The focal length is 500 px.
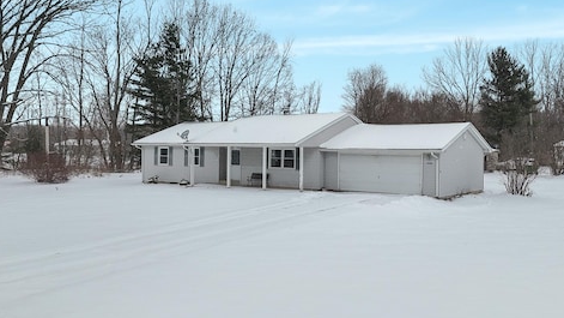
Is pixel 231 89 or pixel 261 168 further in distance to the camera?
pixel 231 89

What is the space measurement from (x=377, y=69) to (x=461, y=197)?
3466 cm

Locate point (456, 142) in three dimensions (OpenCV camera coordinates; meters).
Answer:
(6.63, -0.64, 18.83)

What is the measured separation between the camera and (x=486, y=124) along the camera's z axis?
1576 inches

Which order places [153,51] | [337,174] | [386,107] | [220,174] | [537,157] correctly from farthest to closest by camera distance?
[386,107]
[153,51]
[537,157]
[220,174]
[337,174]

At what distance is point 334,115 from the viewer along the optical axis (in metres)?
22.0

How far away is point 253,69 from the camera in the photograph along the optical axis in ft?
135

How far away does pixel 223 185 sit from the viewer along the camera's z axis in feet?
75.3

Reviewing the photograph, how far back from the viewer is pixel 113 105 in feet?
123

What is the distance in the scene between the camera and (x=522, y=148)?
81.1 ft

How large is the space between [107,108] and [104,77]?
233cm

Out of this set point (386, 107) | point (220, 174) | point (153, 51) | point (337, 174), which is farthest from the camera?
point (386, 107)

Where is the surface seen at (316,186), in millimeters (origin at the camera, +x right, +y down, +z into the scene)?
(1408, 1108, 20259)

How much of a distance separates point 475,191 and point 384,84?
3087 cm

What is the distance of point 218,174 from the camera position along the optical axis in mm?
23580

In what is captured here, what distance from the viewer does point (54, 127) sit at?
4572 centimetres

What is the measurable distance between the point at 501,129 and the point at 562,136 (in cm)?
443

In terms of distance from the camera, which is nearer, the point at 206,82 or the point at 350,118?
the point at 350,118

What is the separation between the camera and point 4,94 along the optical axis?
32.1 metres

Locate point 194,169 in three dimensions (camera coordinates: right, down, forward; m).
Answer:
(-4.12, 0.50, 23.78)

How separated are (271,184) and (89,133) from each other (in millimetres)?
22405

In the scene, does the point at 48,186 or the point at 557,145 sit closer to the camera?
the point at 48,186

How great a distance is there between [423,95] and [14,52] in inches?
1476
